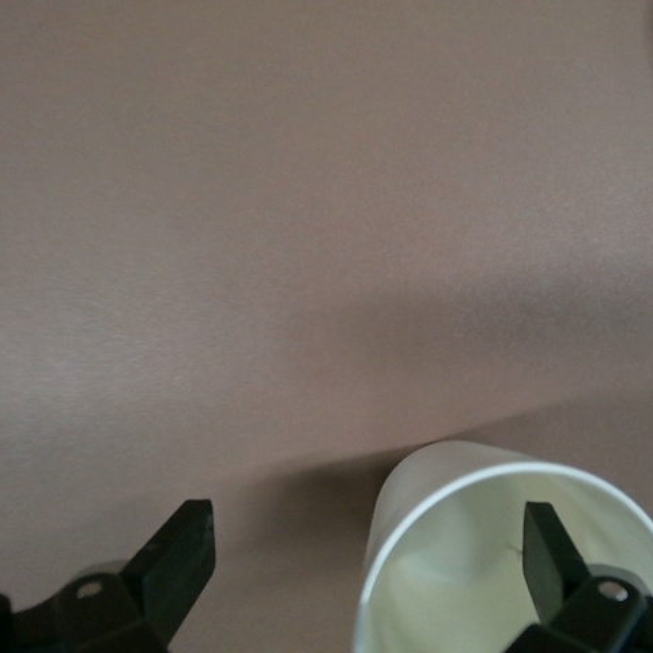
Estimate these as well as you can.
the move, not forward, that aims the claw at the cup at (444,591) in cm?
2.6 right, then 3.6 down
how far forward along the approach axis is the cup at (444,591) relative to the finger tips
I need it in cm.
2.8
